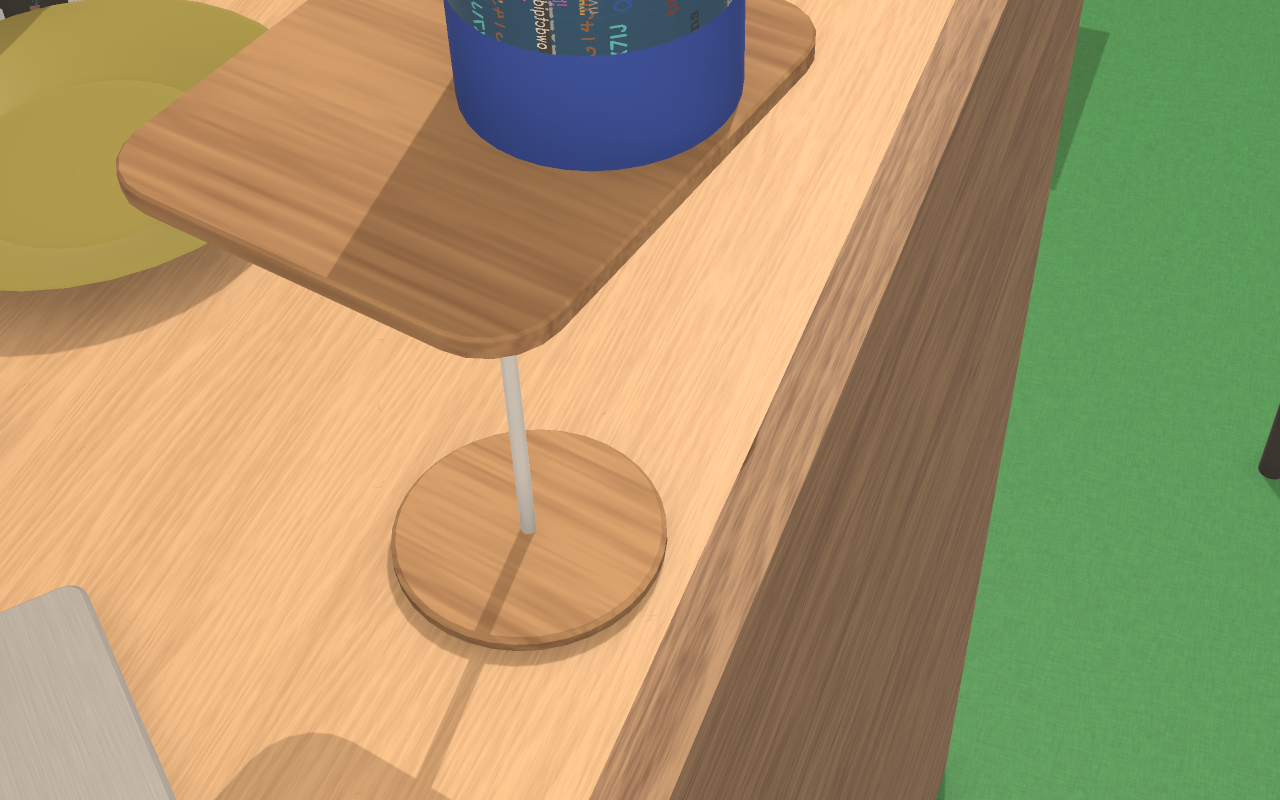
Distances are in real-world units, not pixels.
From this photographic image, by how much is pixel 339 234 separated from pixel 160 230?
0.356m

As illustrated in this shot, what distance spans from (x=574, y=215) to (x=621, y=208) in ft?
0.044

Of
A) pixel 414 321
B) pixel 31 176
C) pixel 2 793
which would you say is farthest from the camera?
pixel 31 176

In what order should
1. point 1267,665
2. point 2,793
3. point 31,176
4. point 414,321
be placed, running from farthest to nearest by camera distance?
point 1267,665 → point 31,176 → point 2,793 → point 414,321

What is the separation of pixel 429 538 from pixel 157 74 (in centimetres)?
35.2

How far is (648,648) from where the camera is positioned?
657 mm

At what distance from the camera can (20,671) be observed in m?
0.643

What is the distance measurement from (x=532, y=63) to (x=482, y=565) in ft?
0.818

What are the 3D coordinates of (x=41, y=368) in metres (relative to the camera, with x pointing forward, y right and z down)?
(0.768, -0.261, -0.014)

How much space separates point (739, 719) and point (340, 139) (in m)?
0.212

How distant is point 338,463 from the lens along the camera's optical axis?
2.379 ft

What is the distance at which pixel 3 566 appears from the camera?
2.273 feet

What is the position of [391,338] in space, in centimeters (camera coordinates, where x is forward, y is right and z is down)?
(77.5, -10.9, -2.7)

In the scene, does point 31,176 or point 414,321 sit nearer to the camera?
point 414,321

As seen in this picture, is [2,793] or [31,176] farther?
[31,176]

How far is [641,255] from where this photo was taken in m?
0.807

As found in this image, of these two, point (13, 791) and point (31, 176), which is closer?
point (13, 791)

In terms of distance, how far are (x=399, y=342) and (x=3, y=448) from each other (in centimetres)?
17.0

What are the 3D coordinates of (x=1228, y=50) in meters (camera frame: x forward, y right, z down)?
(2.404, 0.802, -0.476)

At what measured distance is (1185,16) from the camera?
2462mm

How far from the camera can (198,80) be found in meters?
0.898

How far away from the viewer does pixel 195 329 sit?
0.782 meters

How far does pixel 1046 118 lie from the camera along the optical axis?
3.286 ft
